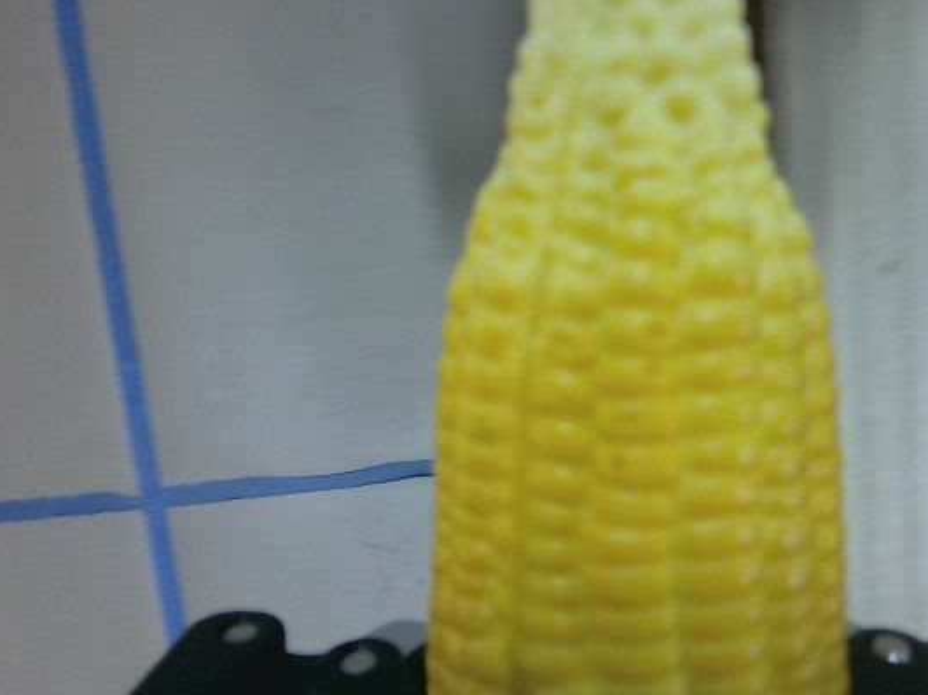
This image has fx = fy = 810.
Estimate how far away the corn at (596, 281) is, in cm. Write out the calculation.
True size ≈ 5.2 cm
Edge pixels: (453, 281), (818, 281)
Size in the image = 818 − 453 = 365 px
Depth = focal length × true size ÷ size in the image = 810 × 5.2 ÷ 365 = 11.5 cm
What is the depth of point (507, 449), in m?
0.111
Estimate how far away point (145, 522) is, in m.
0.354
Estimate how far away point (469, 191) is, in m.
0.336
